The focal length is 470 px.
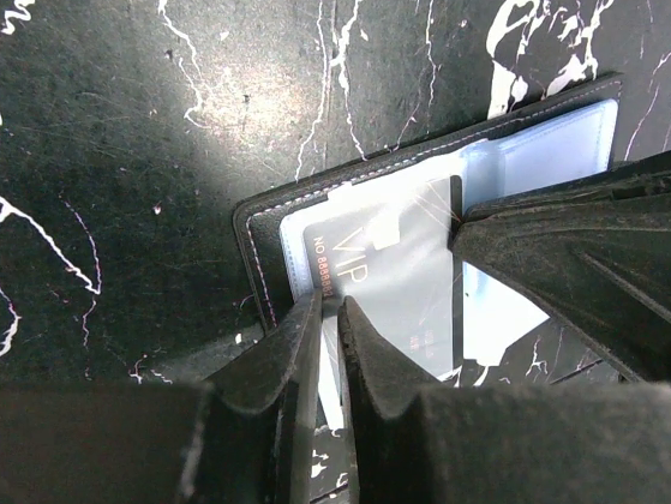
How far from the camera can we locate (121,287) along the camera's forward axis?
12.2 cm

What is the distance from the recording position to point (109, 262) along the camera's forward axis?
0.117m

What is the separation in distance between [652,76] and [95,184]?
0.685 feet

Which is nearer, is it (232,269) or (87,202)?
(87,202)

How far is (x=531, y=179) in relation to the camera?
171 millimetres

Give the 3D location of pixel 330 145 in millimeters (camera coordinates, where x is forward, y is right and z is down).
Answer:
(131, -1, -30)

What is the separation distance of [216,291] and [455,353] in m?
0.112

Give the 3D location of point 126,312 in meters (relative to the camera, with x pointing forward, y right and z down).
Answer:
(0.126, -0.056, 0.016)

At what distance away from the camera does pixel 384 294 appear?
0.164 meters

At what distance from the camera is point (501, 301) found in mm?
199

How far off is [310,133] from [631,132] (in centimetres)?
15.6

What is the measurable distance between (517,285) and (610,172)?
43 millimetres

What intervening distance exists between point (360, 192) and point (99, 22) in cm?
8.0

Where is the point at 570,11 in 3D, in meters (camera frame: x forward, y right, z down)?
(0.150, 0.076, -0.078)

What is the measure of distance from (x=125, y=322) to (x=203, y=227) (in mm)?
34

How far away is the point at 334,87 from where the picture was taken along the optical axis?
0.123 metres

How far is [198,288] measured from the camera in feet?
0.438

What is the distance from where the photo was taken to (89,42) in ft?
0.301

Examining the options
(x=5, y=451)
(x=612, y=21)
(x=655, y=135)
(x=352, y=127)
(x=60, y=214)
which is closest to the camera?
(x=5, y=451)

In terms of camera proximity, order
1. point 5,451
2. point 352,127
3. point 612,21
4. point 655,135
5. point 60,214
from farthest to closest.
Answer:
1. point 655,135
2. point 612,21
3. point 352,127
4. point 60,214
5. point 5,451

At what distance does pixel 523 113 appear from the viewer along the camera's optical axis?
0.160 metres

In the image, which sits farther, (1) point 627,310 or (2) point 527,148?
(2) point 527,148
